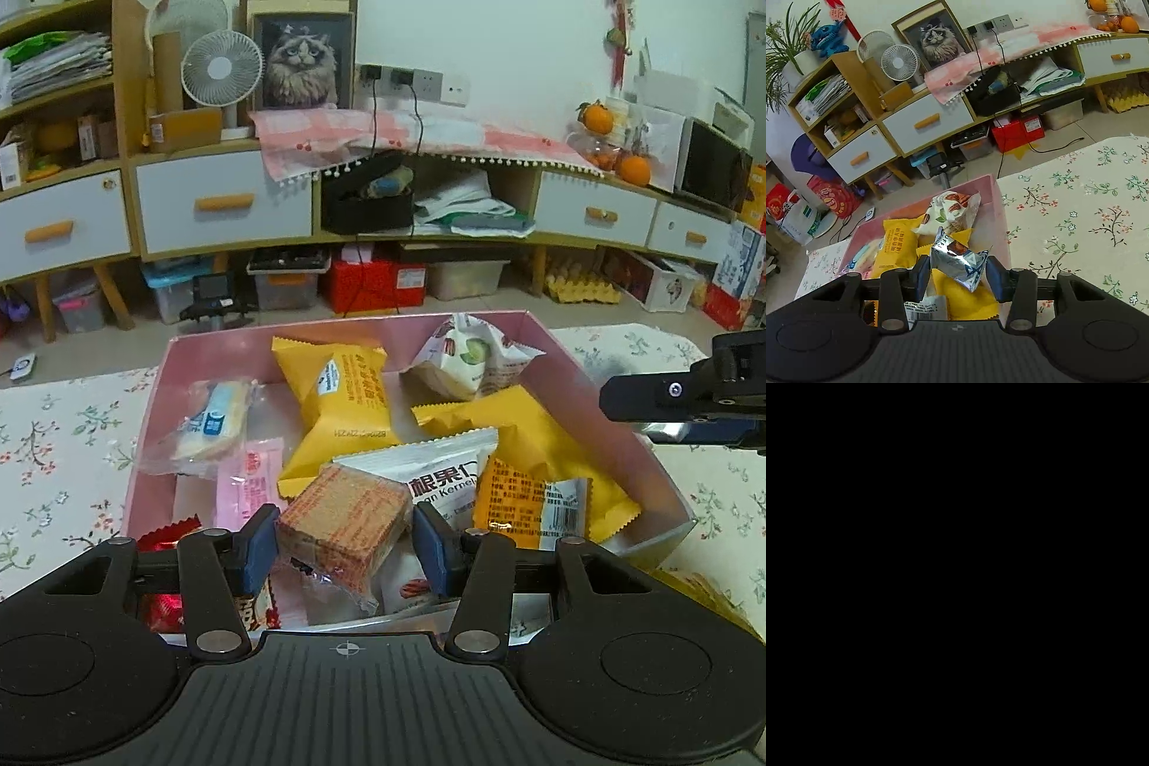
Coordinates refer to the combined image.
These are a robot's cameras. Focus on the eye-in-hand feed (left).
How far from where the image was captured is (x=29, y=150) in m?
0.63

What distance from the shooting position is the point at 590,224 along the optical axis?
106.6 cm

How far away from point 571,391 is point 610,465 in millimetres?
56

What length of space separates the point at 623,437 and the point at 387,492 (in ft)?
0.49

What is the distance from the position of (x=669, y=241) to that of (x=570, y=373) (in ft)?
4.25

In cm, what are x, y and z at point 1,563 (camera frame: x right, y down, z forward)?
(-20.5, 9.6, 15.5)

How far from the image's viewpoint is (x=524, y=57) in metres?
0.99

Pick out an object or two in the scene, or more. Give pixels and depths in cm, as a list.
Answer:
- pink box (155, 413): 20.6 cm
- wafer pack (346, 524): 13.3 cm

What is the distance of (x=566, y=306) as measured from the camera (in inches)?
46.90

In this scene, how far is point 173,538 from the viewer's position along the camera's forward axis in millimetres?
129

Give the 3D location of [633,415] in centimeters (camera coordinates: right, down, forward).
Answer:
(9.9, 1.1, 15.2)

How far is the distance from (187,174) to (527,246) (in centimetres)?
86.7

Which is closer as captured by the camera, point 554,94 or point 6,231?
point 6,231

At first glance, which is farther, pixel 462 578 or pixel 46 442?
pixel 46 442

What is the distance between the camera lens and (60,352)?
32.84 inches

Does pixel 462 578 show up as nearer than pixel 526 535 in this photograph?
Yes

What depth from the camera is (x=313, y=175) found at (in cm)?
82.2

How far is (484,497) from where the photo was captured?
0.15m
